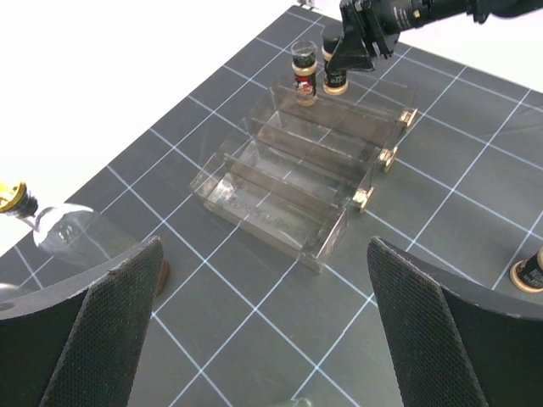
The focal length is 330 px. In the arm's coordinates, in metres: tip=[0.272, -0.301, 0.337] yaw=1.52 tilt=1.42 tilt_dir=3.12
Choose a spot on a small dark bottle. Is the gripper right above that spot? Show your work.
Small dark bottle: at (527, 271)
Spot straight below the gripper: (316, 348)
Gap right in the picture ≈ 0.258 m
Gap up in the picture ≈ 0.070 m
Picture right, in the arm's axes = (cos(yaw), sin(yaw)) = (cos(1.52), sin(1.52)) = (0.051, 0.999)
Picture up, in the arm's axes = (-sin(yaw), cos(yaw)) = (-0.999, 0.051)
Move = gap right * picture right + gap up * picture up = 0.258 * (0.051, 0.999) + 0.070 * (-0.999, 0.051) = (-0.057, 0.261) m
Goal = tip + move = (0.272, -0.301) + (-0.057, 0.261) = (0.215, -0.040) m
Distance to move = sqrt((-0.057)^2 + 0.261^2) = 0.267 m
Lined up (within 0.02 m)? 0.267 >= 0.02, so no
